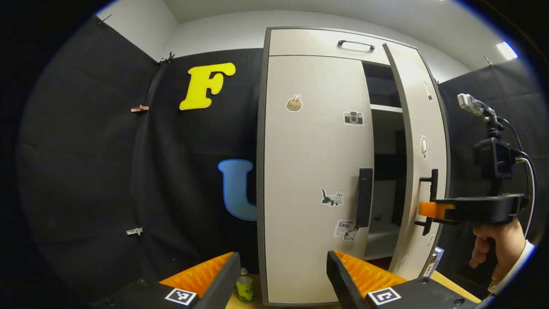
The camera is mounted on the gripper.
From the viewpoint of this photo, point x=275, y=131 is 15.8 inches away.
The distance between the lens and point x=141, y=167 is 29.8 inches.
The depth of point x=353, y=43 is 16.1 inches.
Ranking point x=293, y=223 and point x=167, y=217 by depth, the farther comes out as point x=167, y=217.
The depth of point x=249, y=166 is 31.3 inches.
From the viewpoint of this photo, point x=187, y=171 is 31.3 inches away.
